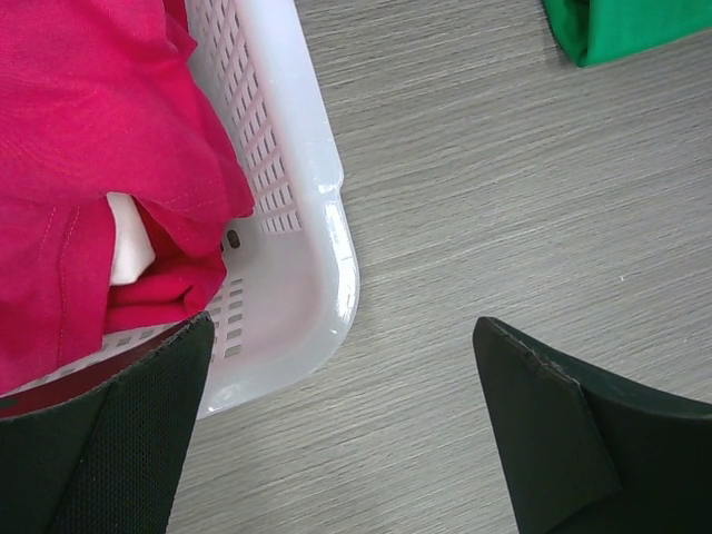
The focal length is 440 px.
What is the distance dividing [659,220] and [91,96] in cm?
32.6

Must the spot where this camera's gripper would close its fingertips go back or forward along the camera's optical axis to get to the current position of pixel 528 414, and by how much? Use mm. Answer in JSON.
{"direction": "back", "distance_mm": 44}

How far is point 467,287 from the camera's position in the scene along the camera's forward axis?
10.71 inches

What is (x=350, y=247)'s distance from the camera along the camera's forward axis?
149 mm

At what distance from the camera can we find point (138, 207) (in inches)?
7.49

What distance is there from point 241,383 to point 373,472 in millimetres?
164

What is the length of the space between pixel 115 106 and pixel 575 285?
10.72 inches

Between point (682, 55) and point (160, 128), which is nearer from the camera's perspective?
point (160, 128)

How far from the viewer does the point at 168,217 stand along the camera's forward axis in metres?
0.188

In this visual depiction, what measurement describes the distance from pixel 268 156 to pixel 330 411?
0.538ft

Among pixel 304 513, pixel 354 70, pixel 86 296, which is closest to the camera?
pixel 86 296

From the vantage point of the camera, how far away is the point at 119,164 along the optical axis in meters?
0.154

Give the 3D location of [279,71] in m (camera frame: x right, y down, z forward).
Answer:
(-0.025, -0.064, 0.140)

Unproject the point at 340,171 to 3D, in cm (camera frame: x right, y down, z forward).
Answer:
(-0.5, -3.3, 14.6)

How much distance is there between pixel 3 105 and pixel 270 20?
8.7 cm

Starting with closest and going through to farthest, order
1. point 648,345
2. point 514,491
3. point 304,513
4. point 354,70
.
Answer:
point 514,491 < point 354,70 < point 304,513 < point 648,345

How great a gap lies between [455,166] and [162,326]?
183 mm

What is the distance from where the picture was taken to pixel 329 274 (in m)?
0.149

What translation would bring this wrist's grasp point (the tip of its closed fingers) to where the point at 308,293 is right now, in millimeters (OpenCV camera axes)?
(-14, -10, 9)

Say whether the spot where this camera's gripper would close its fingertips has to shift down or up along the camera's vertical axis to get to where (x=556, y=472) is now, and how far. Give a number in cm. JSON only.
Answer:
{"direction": "down", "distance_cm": 2.5}

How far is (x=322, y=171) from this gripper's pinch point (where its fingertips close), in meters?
0.051

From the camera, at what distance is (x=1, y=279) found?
16.6 centimetres

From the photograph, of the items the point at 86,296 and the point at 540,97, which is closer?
the point at 86,296

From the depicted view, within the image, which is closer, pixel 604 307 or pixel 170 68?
pixel 170 68

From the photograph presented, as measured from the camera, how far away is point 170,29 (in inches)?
7.03

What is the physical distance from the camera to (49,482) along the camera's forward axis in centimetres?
6.7

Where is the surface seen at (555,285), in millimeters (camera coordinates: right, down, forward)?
(129, 10, 282)
